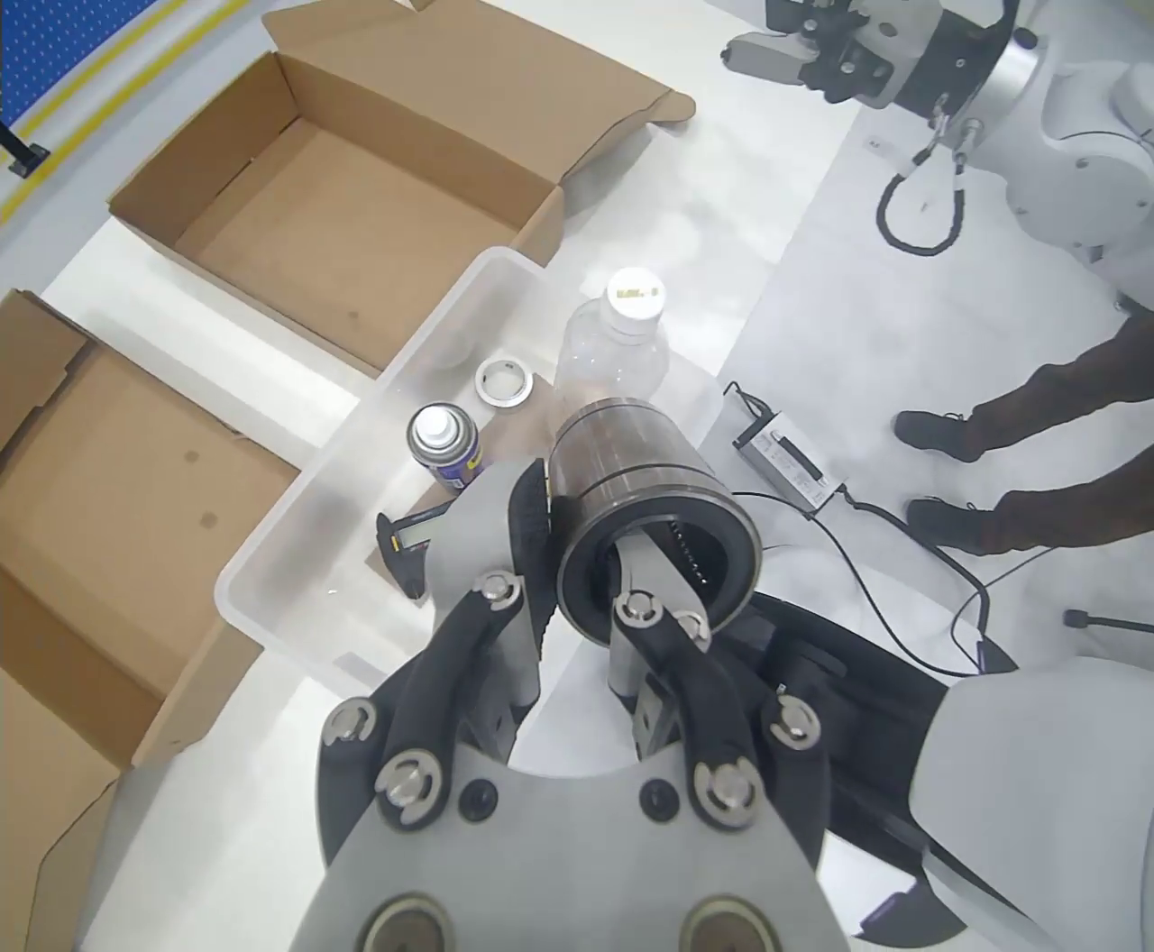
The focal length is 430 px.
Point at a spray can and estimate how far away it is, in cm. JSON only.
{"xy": [443, 434], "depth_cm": 25.8}
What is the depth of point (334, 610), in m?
0.335
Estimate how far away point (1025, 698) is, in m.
0.303
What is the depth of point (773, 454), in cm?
108.1
